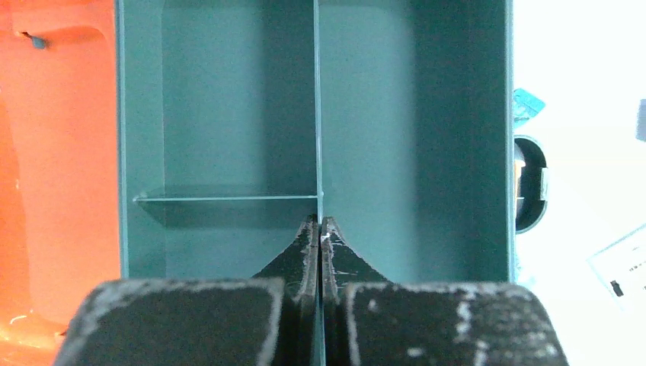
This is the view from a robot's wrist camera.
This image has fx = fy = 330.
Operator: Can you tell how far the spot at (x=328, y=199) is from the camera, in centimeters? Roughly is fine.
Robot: about 17 centimeters
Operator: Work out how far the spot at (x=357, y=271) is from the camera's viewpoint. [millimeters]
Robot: about 86 millimeters
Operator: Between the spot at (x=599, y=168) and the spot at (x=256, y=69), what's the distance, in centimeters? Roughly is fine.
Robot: about 28 centimeters
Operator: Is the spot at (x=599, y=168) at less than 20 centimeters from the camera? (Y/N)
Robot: N
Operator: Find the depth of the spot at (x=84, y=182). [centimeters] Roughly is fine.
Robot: about 25 centimeters
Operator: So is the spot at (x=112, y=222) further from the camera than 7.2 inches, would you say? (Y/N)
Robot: Y
